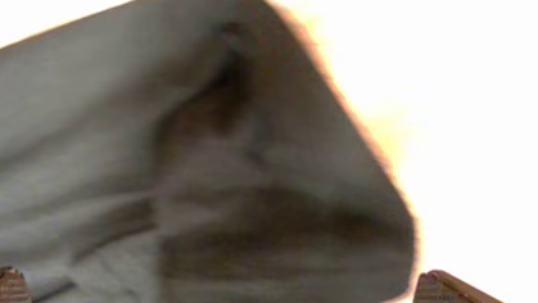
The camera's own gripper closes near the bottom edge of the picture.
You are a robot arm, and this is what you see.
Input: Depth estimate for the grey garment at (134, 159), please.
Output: 216 millimetres
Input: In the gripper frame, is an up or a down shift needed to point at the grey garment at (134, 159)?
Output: down
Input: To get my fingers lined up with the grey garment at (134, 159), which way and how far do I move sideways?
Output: left by 45 millimetres
